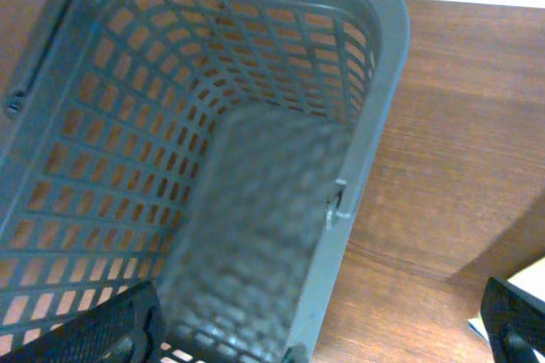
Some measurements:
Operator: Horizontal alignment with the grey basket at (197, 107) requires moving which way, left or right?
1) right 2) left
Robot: 2) left
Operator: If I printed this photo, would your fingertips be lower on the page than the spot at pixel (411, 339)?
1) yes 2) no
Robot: 2) no
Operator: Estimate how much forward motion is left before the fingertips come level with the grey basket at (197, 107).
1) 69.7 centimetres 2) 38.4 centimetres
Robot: 2) 38.4 centimetres
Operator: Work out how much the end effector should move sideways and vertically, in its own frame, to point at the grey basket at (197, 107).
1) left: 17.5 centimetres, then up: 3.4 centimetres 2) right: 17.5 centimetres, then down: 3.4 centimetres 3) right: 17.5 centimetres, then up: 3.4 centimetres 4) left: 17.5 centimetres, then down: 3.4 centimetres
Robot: 4) left: 17.5 centimetres, then down: 3.4 centimetres
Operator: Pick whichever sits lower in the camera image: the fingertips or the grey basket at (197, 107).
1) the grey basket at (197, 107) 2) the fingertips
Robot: 2) the fingertips
